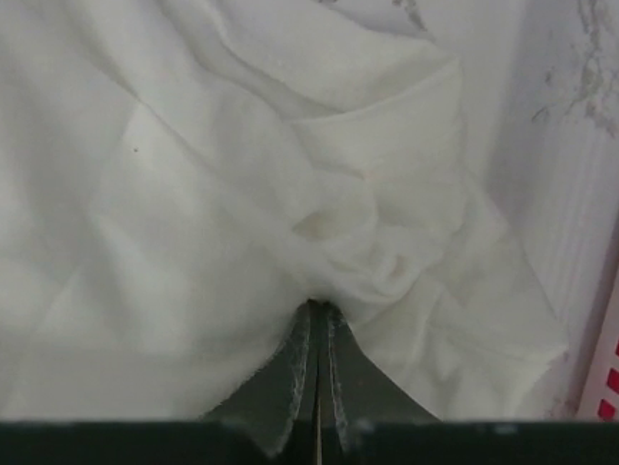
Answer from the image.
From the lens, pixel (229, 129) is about 5.3 inches away.
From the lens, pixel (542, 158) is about 6.6 inches away.
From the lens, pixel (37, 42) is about 4.9 inches away.
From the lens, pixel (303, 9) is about 5.4 inches away.
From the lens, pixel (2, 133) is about 4.9 inches away.
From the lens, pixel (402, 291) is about 6.0 inches away.
